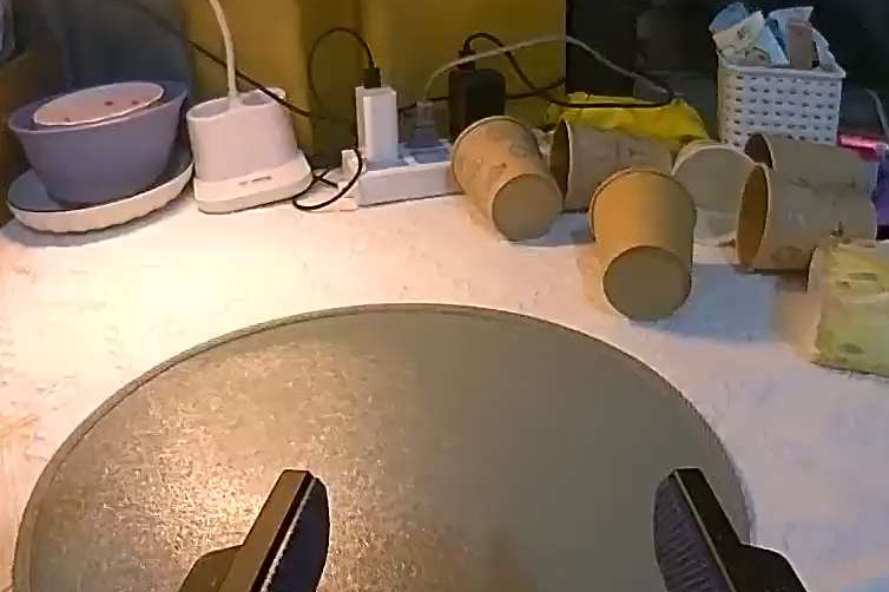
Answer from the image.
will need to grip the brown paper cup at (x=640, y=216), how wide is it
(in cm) 5.3 centimetres.
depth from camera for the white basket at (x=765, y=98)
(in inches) 20.6 inches.
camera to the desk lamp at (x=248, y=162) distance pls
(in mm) 595 millimetres.
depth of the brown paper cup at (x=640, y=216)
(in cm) 41.1 centimetres.
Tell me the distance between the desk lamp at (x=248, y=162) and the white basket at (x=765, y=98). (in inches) 17.0 inches.
